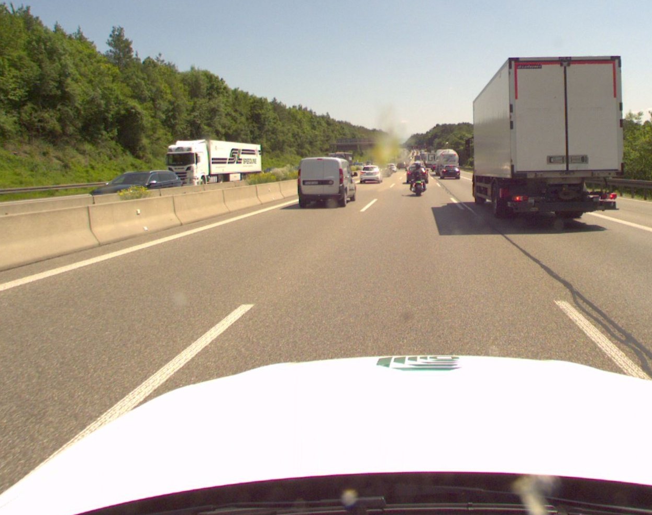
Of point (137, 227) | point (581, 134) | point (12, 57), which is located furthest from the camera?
point (12, 57)

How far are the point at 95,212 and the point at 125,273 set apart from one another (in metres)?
3.65

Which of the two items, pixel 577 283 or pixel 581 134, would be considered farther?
pixel 581 134

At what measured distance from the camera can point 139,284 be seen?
7412 mm

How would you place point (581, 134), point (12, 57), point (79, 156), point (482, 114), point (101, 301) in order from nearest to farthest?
point (101, 301) → point (581, 134) → point (482, 114) → point (12, 57) → point (79, 156)

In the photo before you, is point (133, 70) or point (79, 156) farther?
point (133, 70)

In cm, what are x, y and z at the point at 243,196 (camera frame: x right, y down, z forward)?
(-291, -231, 1968)

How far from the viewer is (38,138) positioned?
2145 inches

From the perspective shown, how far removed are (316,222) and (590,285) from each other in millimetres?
9113

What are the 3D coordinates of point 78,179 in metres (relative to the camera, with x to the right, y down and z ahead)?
(-22.33, -7.54, 51.11)

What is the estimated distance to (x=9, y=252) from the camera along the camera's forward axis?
9.08 m

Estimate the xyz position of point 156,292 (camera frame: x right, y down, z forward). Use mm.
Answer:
(-2012, 362, 6902)

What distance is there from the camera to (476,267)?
7.35 metres

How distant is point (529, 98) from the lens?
33.8 ft

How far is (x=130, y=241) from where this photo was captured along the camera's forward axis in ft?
38.7

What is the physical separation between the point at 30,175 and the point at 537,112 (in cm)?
4560

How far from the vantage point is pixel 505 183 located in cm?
1293

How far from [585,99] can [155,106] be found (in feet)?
232

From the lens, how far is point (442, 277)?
6.77 m

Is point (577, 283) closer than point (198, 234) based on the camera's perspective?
Yes

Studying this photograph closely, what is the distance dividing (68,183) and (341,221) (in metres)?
40.1

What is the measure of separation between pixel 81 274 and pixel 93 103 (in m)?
54.5

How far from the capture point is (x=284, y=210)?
720 inches
